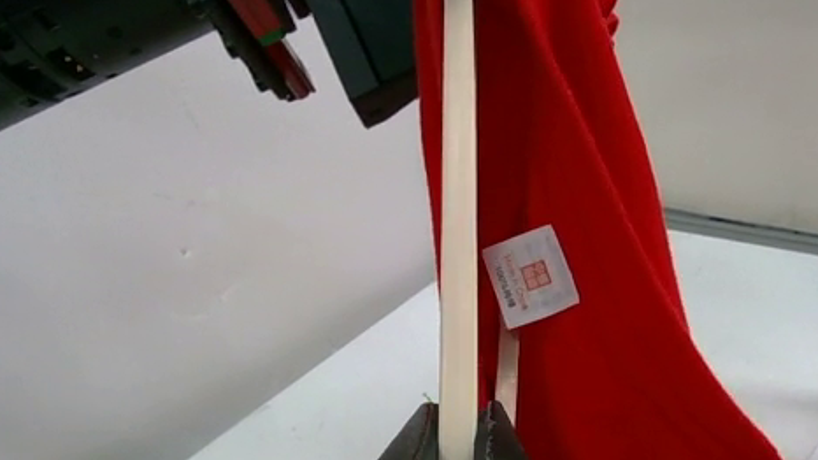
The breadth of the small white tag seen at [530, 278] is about 0.02 m.
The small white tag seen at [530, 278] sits 0.19 m from the camera.
